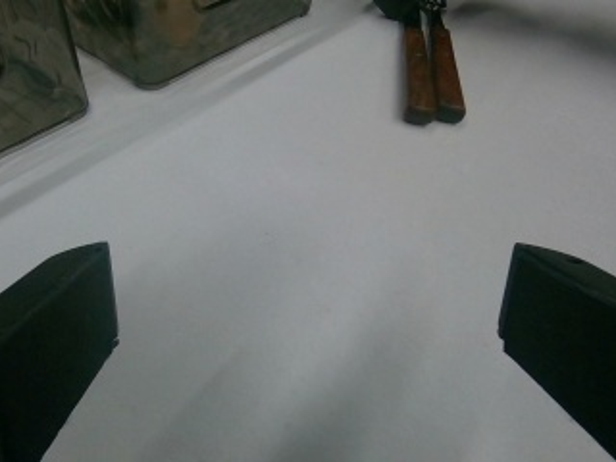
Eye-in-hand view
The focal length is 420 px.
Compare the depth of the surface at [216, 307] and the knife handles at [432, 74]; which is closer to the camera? It looks like the surface at [216, 307] is nearer.
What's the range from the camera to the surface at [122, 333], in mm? The surface at [122, 333] sits about 132 millimeters away.
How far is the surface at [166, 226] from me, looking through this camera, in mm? 162 millimeters.
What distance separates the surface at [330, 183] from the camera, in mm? The camera is 193 millimeters from the surface at [330, 183].
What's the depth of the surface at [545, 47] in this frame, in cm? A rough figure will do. Close to 32 centimeters.
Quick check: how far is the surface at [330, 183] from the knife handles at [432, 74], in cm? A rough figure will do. That's roughly 11 centimeters.
